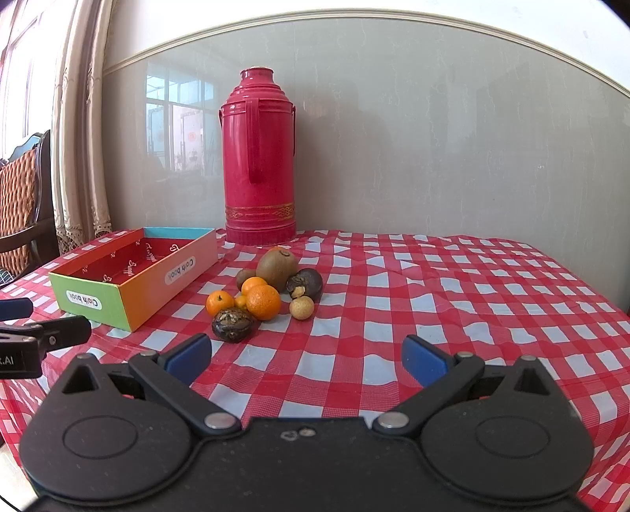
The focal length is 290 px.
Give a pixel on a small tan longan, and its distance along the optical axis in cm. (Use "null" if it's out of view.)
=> column 301, row 307, 30.4 cm
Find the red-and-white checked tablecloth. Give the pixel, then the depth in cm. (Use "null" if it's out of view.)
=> column 453, row 299, 34.1 cm
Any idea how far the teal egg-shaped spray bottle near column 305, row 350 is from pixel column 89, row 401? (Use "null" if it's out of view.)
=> null
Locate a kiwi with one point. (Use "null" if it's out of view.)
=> column 277, row 268
